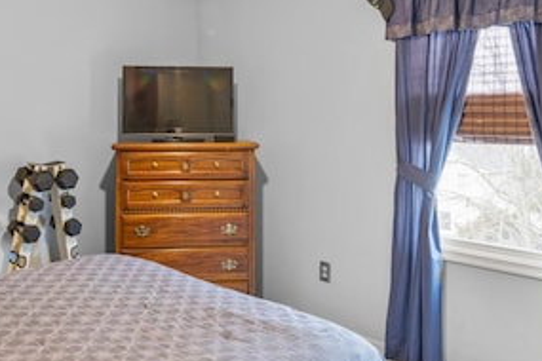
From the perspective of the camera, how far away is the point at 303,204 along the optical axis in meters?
3.70

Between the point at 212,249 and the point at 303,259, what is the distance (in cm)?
64

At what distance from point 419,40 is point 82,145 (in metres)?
2.21

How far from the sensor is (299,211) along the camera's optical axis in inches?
147

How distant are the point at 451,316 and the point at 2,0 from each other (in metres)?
3.11

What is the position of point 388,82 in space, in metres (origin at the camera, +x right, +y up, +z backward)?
(0.67, 0.57, -3.20)

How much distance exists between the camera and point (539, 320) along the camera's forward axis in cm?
281

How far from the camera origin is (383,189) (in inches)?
130

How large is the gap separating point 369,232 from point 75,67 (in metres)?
2.15

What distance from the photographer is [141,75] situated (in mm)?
3610

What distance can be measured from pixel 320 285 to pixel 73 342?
2.28 metres

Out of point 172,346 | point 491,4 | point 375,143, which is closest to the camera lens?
point 172,346

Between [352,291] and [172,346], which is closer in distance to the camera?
[172,346]

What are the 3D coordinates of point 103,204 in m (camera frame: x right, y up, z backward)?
(-1.16, -0.16, -3.78)

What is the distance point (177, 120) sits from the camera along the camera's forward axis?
12.2ft

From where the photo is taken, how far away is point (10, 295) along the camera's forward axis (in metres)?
1.93

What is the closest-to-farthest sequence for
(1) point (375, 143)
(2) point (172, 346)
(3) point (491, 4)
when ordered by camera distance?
(2) point (172, 346)
(3) point (491, 4)
(1) point (375, 143)

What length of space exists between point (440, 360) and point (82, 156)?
248 centimetres

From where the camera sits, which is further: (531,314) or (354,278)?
(354,278)

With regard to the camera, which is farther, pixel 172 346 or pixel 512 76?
pixel 512 76

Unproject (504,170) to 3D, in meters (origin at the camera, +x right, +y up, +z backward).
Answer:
(1.20, 0.06, -2.96)

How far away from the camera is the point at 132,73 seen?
360 centimetres

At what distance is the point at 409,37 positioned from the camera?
3.02m
